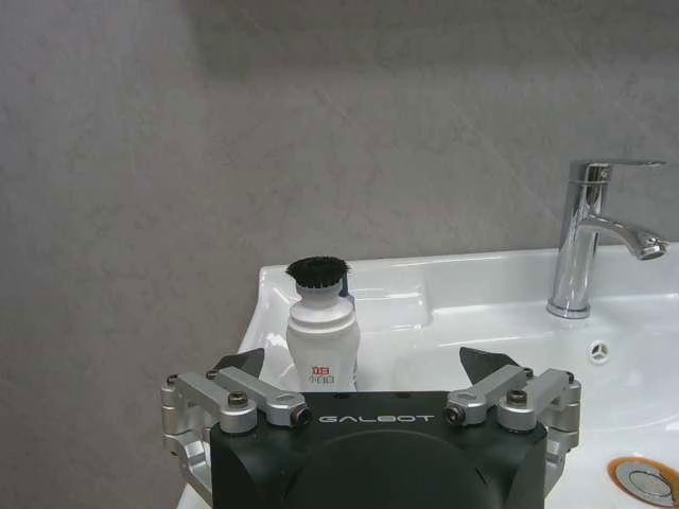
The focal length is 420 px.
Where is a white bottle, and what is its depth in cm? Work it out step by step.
Position in the image: (323, 336)
Endpoints: (288, 323), (358, 323)
Size in the image = 358 - 288 = 70 px
Actual size: about 4.1 cm
Depth = focal length * actual size / size in the image = 420 * 4.1 / 70 = 24.6 cm
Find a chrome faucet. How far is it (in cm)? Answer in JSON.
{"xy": [590, 234], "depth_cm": 49.2}
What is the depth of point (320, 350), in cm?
23.6
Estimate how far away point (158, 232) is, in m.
0.543
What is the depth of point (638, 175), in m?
0.576
